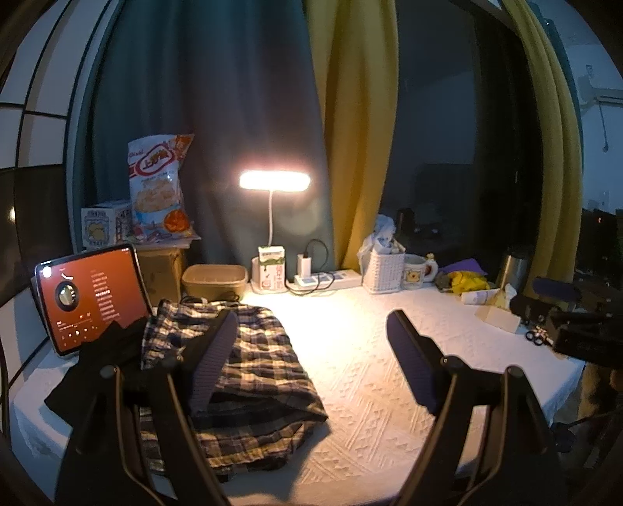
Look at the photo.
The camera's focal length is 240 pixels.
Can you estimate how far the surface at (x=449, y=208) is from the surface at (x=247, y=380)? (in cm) Approximately 107.1 centimetres.
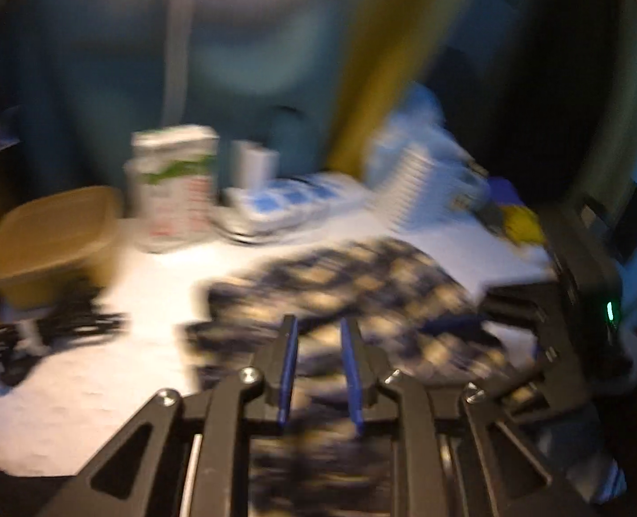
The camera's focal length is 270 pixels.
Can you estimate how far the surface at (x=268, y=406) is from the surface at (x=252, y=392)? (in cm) Approximately 0.6 centimetres.
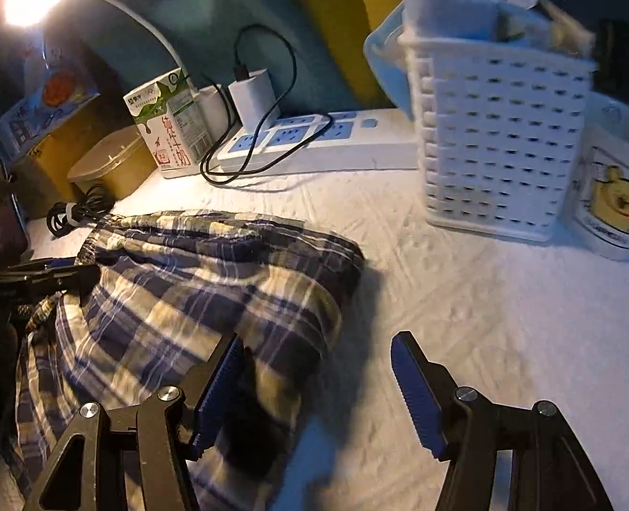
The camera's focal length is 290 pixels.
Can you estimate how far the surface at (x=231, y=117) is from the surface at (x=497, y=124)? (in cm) Approximately 28.3 centimetres.
